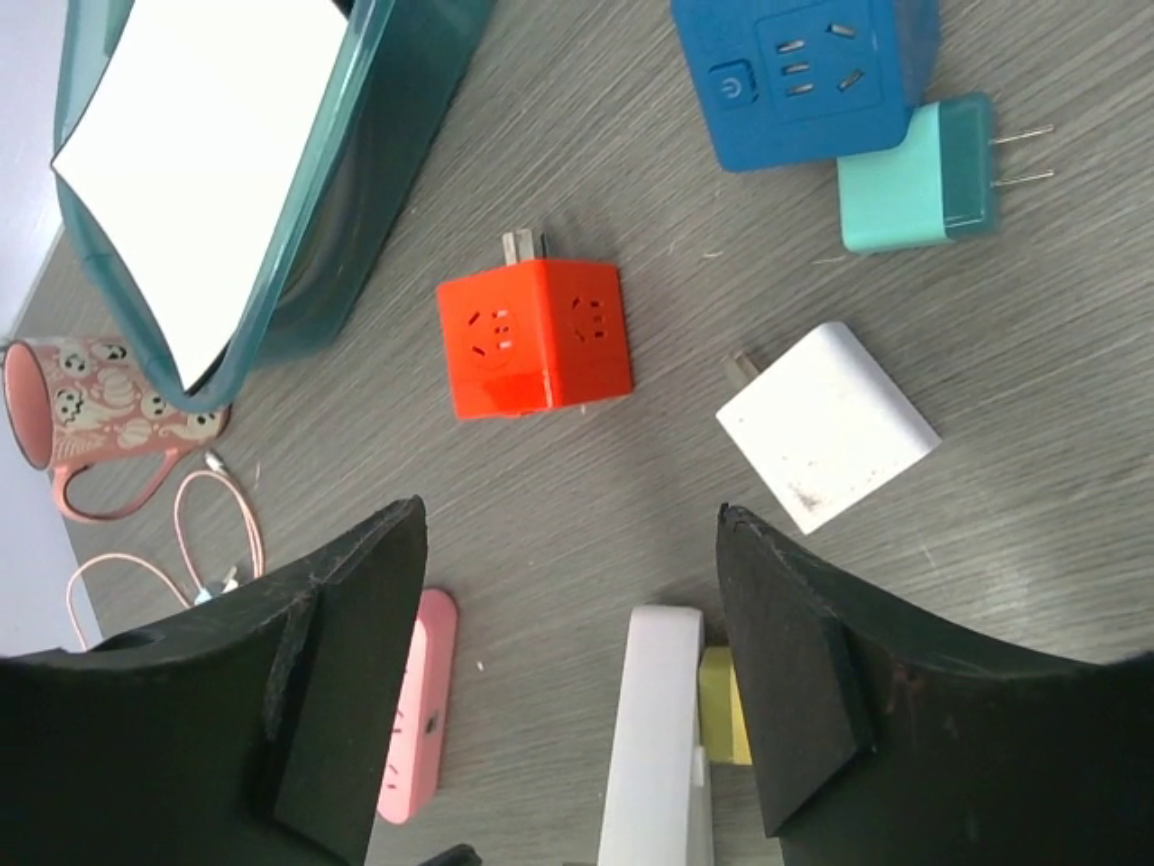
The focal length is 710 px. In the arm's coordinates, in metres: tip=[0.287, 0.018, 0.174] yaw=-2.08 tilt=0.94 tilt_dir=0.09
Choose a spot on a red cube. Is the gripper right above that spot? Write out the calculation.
Red cube: pixel (536, 334)
Spot straight below the gripper: (791, 445)
Error right in the picture ≈ -0.092 m
Error up in the picture ≈ 0.038 m
Picture right, in the arm's axes = (cos(yaw), sin(yaw)) = (cos(-2.08), sin(-2.08)) = (-0.487, -0.873)
Picture up, in the arm's axes = (-sin(yaw), cos(yaw)) = (0.873, -0.487)
Move = error right × picture right + error up × picture up = -0.092 × (-0.487, -0.873) + 0.038 × (0.873, -0.487) = (0.078, 0.062) m
Goal = tip + move = (0.287, 0.018) + (0.078, 0.062) = (0.365, 0.080) m
Distance to move = √(0.078² + 0.062²) = 0.100 m
Lined up (within 0.02 m)? 0.100 ≥ 0.02, so no
